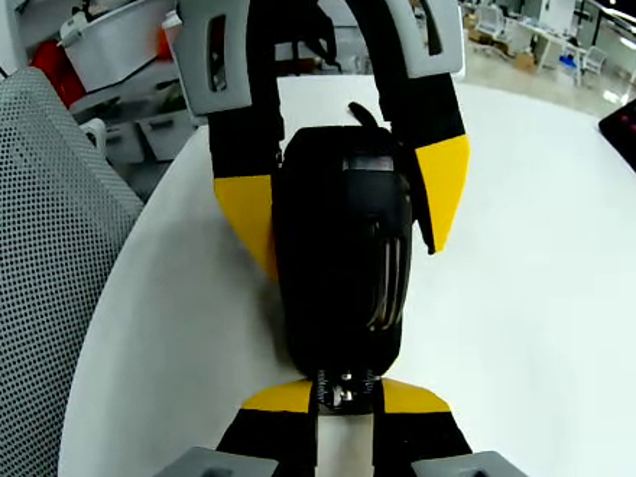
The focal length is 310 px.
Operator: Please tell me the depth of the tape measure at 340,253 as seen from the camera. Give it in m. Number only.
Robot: 0.097
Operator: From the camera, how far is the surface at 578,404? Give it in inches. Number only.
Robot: 3.9
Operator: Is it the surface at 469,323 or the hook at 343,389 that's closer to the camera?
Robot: hook at 343,389
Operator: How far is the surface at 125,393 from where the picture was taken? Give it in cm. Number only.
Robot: 12.5
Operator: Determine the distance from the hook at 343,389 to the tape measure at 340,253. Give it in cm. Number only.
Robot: 6.1
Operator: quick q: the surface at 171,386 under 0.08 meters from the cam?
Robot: No.
